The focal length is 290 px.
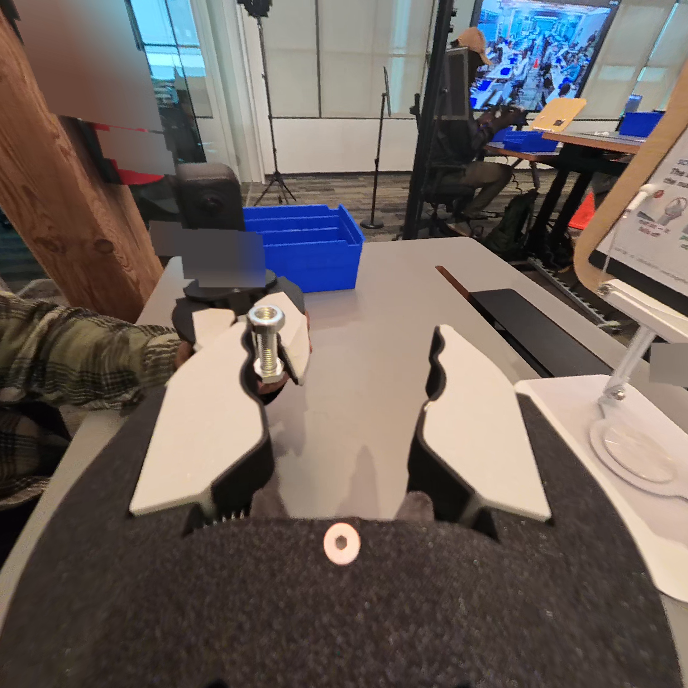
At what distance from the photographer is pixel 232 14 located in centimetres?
325.0

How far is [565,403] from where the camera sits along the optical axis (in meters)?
0.362

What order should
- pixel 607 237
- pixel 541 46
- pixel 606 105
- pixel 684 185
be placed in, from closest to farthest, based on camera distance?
pixel 684 185 → pixel 607 237 → pixel 541 46 → pixel 606 105

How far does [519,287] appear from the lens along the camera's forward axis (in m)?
0.590

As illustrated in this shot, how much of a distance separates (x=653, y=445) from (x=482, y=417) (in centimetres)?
38.8

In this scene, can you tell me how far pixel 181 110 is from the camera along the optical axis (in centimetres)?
317.6

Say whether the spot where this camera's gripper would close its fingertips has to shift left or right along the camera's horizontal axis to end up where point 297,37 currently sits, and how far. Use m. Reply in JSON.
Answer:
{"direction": "left", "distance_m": 0.591}

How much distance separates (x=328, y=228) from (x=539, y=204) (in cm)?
433.0

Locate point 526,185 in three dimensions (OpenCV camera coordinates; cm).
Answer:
(291.6, -252.1, 460.1)

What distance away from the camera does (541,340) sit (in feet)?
1.506

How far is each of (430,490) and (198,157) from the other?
3434 mm

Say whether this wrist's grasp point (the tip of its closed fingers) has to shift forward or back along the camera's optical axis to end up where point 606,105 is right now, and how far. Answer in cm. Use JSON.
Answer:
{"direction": "forward", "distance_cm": 450.2}

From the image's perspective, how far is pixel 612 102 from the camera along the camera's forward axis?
4.644 m

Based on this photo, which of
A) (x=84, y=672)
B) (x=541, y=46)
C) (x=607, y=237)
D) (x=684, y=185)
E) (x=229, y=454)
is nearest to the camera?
(x=84, y=672)

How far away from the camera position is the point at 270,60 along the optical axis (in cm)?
371.6

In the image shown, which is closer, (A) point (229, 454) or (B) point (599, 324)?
(A) point (229, 454)

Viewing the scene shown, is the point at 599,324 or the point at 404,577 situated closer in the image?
the point at 404,577

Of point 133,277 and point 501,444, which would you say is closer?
point 501,444

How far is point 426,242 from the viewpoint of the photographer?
75.4 cm

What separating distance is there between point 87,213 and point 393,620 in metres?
0.827

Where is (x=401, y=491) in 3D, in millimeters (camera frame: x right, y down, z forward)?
(56, 144, 282)

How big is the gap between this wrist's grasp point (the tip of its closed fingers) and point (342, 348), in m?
0.295

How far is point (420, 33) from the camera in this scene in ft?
12.724

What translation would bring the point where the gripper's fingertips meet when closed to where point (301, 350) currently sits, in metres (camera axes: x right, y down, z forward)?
(-0.025, 0.013, 0.031)

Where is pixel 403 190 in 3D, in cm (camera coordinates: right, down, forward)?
(85.3, -220.4, 415.2)

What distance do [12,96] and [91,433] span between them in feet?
1.932
